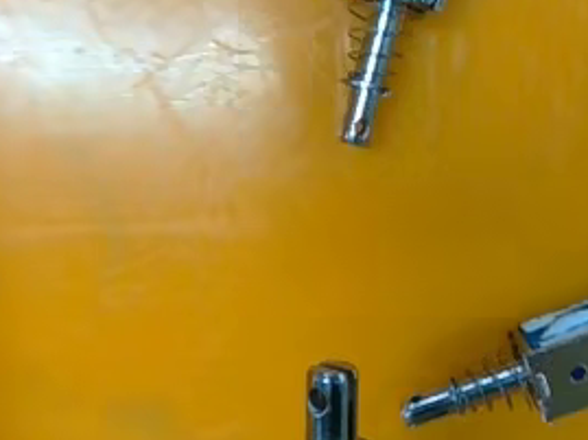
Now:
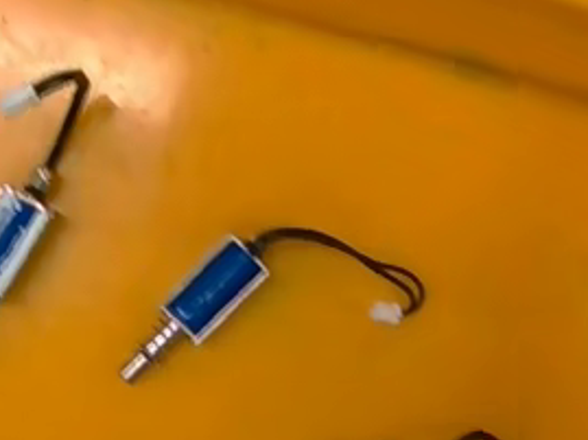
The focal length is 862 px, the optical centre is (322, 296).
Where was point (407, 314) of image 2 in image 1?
out of view
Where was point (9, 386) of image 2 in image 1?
[463, 159]
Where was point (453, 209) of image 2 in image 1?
out of view
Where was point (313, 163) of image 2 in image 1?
out of view
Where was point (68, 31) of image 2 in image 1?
out of view
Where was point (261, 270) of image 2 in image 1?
out of view
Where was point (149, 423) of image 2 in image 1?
out of view
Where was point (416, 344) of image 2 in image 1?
out of view
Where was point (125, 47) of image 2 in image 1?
out of view
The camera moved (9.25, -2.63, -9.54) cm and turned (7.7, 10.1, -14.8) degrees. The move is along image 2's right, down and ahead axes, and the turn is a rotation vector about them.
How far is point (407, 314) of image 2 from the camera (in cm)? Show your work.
Match in image 1: out of view, so can't triangulate
Depth by eye ~ 26.6 cm
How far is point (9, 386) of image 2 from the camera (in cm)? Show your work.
Match in image 1: (463, 159)
Lens distortion: small
Corrected for the turn = (463, 159) rotated by (-7.7, -10.1, 14.8) degrees = (325, 296)
Disparity in x = 325 - 9 = 316 px
Pixels from centre = 325 - 322 = 3 px
Depth = (focal length * move right - pixels from centre * move ahead) / disparity = (862 * 9.25 - 3 * (-9.54)) / 316 = (7973.5 - (-28.62)) / 316 = 8002.12 / 316 = 25.3 cm
